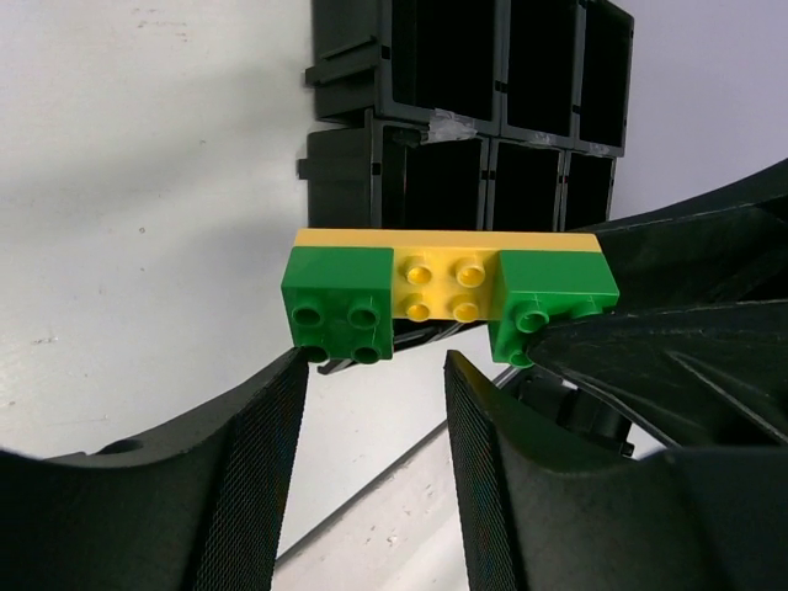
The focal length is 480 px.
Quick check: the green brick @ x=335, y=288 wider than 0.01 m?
Yes

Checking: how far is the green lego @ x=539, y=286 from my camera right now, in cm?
13.5 cm

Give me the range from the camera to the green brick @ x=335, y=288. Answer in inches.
5.2 in

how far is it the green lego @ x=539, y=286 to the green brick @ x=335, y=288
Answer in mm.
57 mm

